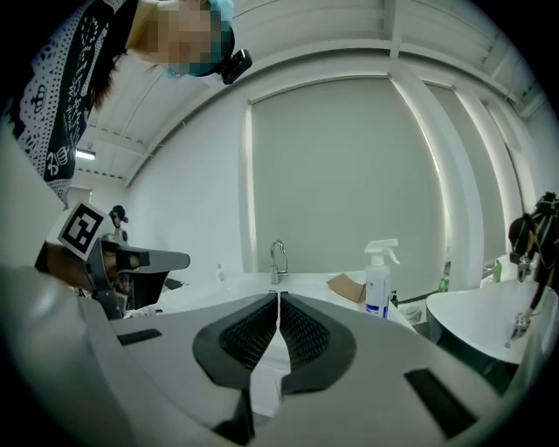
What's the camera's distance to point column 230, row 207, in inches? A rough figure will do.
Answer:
Looks like 37in.
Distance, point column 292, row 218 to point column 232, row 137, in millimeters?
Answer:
Best guess: 894mm.
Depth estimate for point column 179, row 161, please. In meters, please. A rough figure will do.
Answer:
That's 1.26m.
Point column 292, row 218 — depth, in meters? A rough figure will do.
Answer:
Close to 0.97m.
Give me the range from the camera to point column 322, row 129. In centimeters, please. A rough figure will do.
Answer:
91cm, roughly.
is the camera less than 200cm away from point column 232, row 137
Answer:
yes
